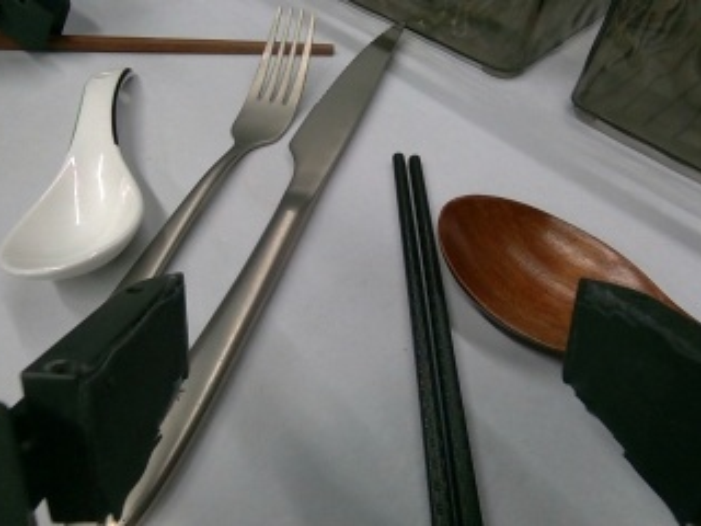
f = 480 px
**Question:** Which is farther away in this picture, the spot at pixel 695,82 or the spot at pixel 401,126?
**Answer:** spot at pixel 401,126

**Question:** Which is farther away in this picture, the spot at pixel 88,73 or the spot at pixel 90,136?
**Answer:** spot at pixel 88,73

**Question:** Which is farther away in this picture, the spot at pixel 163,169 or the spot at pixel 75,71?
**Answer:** spot at pixel 75,71

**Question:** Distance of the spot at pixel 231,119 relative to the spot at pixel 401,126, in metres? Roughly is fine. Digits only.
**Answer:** 0.07

